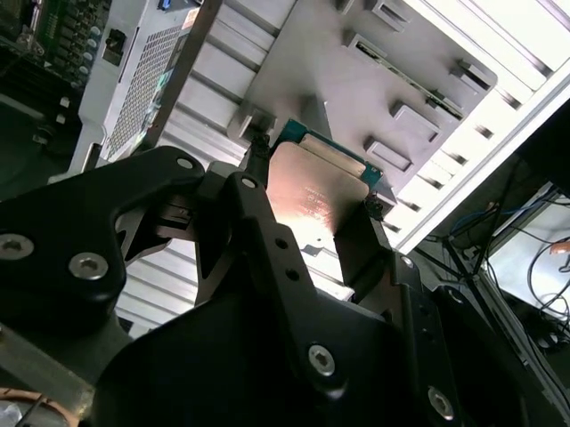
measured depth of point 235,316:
7.2 cm.
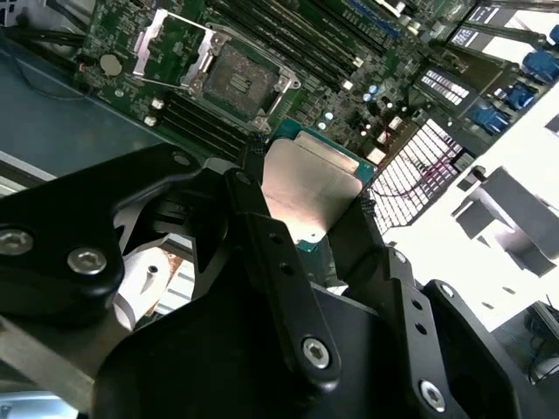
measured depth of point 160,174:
9.4 cm.
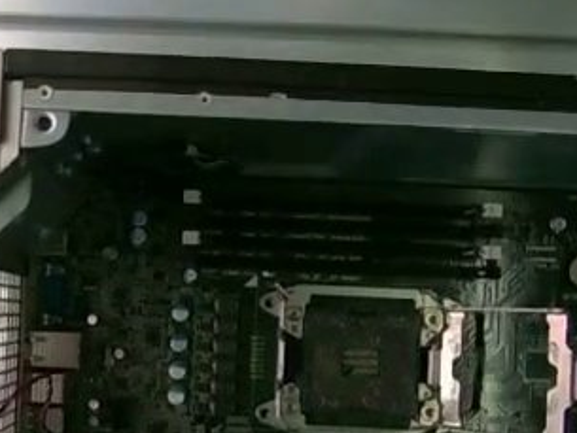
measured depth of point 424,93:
24.3 cm.
